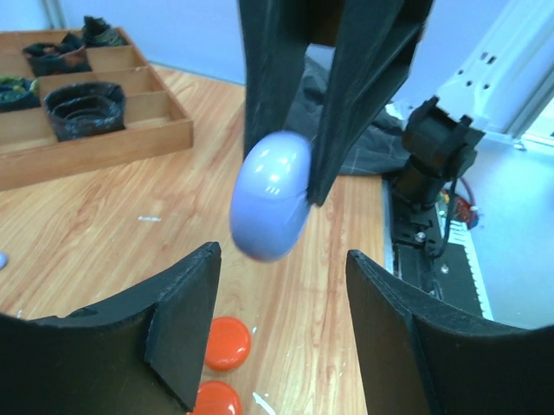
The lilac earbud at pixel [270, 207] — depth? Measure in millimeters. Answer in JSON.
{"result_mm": 107}
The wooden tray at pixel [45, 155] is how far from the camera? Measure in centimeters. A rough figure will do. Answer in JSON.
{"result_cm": 40}
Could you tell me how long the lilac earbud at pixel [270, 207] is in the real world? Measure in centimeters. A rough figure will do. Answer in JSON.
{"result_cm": 4}
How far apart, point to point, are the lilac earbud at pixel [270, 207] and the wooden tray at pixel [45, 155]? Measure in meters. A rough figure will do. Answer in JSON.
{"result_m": 0.41}
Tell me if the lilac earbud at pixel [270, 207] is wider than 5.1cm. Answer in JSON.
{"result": false}
